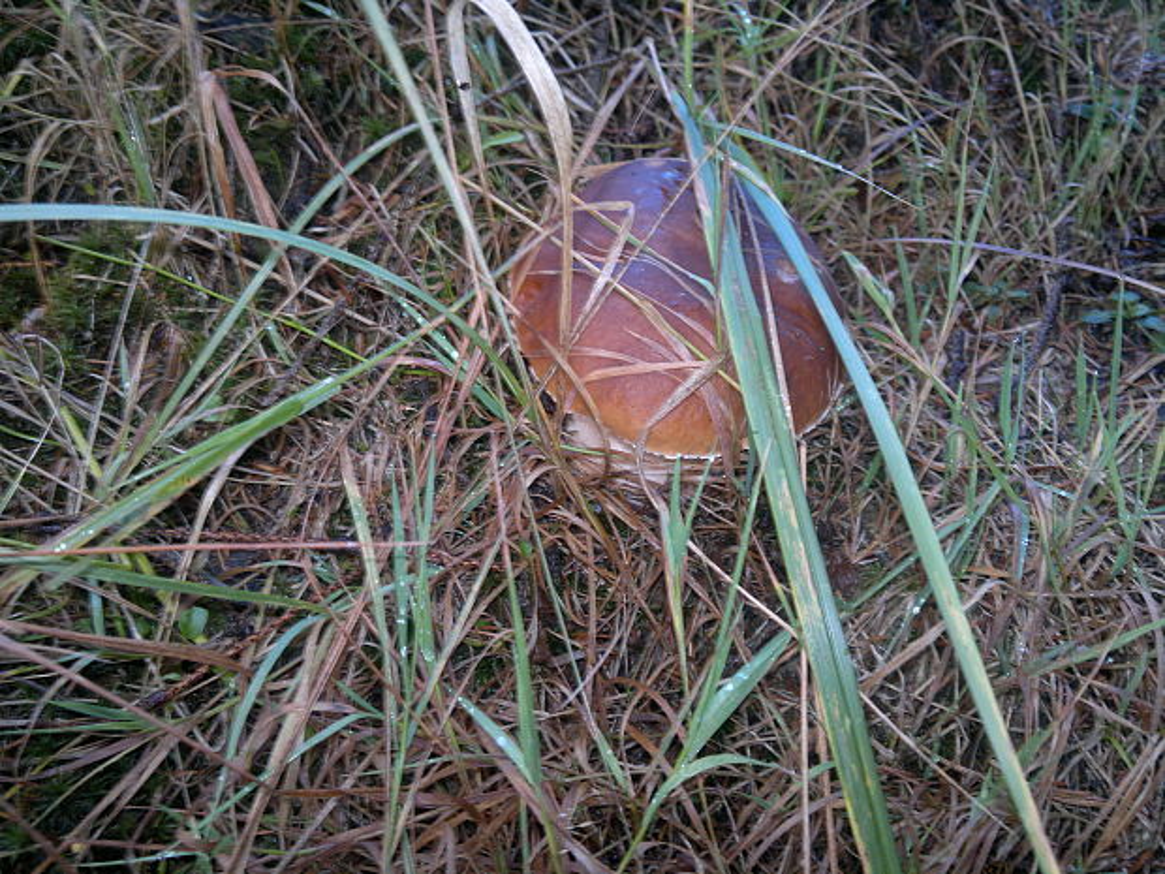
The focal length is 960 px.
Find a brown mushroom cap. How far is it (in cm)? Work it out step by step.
Location: (664, 316)
Opposite edges: (536, 249), (825, 406)
Size in the image = √((825 − 536)² + (406 − 249)²) = 329 px
Actual size ≈ 12.5 cm
Depth = focal length × actual size ÷ size in the image = 960 × 12.5 ÷ 329 = 36.5 cm
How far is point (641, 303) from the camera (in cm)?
35.7
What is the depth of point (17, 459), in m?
0.333
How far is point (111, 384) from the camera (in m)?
0.355
